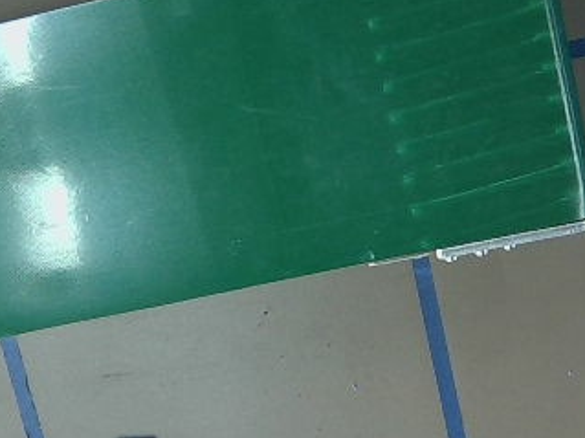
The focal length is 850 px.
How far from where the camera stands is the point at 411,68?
0.39 metres

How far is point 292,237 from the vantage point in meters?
0.41

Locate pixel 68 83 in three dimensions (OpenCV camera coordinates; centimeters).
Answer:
(-10.7, -6.6, 41.2)

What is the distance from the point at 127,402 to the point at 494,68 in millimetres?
293

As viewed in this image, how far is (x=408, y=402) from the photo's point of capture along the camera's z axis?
1.637 feet

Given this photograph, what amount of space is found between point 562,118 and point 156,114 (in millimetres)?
192

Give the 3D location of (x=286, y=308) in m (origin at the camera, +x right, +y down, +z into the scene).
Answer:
(-0.003, 0.051, 0.494)

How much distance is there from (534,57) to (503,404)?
21.2cm

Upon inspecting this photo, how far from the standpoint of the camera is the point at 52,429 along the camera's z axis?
53.1 cm

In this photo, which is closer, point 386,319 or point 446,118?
point 446,118

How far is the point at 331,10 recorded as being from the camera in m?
0.39

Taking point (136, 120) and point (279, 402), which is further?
point (279, 402)

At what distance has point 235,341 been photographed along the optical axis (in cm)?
50.3

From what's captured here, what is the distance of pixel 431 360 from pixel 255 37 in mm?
215

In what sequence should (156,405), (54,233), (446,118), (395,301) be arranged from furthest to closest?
(156,405), (395,301), (54,233), (446,118)

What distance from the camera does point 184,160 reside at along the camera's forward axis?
16.25 inches

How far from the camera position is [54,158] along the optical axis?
42.1 cm

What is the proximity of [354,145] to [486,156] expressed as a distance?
62 mm

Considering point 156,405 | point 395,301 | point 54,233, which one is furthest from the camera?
point 156,405

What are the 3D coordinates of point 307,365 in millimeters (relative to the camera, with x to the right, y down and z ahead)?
(9, 84, 501)

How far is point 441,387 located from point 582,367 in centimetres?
8.1

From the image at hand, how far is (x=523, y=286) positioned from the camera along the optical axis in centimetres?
47.4
